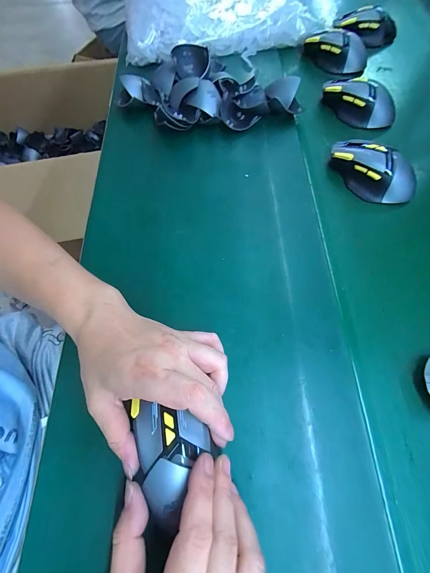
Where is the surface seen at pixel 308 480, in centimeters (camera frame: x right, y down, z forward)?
(8.0, 16.6, 21.9)

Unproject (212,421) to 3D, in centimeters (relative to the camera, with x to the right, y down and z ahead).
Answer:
(-0.2, 9.7, 18.4)

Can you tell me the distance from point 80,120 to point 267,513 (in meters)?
1.037

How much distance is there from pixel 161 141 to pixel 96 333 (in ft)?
1.040

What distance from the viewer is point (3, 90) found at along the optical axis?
0.741m

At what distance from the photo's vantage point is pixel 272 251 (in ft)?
1.017

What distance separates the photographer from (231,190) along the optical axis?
0.351 m

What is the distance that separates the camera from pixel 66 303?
23.3cm

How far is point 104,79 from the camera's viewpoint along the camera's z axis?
689 mm

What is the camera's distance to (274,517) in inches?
8.19

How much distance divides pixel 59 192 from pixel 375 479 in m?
0.740

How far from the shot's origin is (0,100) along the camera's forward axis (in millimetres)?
763

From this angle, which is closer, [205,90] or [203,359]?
[203,359]

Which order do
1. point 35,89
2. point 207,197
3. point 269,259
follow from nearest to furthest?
point 269,259, point 207,197, point 35,89

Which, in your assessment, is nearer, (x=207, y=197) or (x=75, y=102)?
(x=207, y=197)

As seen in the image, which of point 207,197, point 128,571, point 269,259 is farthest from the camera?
point 207,197

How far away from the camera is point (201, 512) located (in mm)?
164

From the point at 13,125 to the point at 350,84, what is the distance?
0.980 meters

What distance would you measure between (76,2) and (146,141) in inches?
39.98

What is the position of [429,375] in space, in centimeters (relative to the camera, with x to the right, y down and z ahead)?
(20.4, 8.4, 24.4)

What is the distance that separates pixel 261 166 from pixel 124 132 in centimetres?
23.1

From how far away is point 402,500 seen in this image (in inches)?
8.66

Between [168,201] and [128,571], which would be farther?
[168,201]
